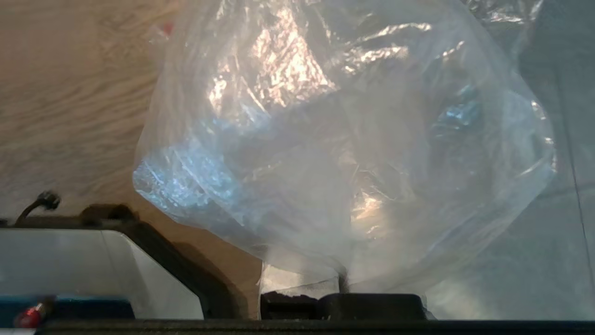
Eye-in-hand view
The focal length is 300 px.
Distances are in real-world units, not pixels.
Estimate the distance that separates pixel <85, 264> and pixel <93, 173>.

From pixel <85, 264> to pixel <93, 173> it is 12.2 inches.

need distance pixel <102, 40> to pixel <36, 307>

In the real scene, pixel <102, 40> and pixel <36, 307> are separated by 21.1 inches, point to point.

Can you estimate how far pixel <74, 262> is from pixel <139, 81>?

distance from pixel <139, 81> to pixel <74, 262> is roughly 16.0 inches

